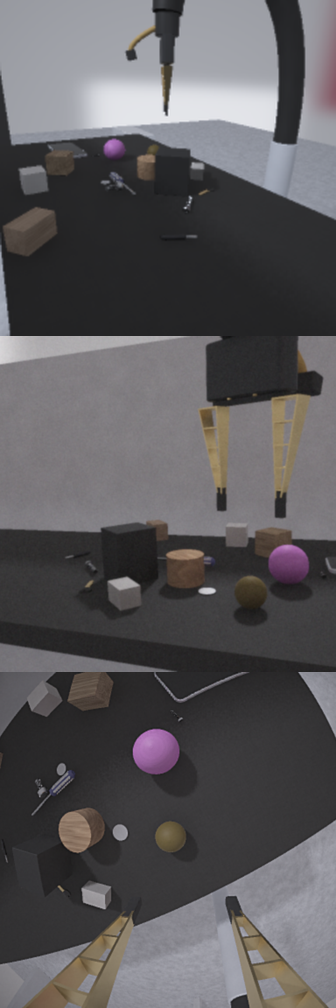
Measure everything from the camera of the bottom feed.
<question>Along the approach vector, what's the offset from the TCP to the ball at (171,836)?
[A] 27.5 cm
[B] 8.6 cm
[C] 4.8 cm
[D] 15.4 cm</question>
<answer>B</answer>
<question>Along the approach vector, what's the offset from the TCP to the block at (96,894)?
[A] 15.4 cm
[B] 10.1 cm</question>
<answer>B</answer>
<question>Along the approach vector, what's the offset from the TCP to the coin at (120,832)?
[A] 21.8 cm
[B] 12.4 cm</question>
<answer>B</answer>
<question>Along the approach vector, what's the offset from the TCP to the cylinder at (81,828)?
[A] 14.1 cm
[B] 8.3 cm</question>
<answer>B</answer>
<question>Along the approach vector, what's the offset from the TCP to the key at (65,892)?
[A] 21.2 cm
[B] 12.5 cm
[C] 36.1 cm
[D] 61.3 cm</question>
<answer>B</answer>
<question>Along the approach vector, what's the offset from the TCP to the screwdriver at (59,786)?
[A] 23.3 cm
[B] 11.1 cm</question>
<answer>B</answer>
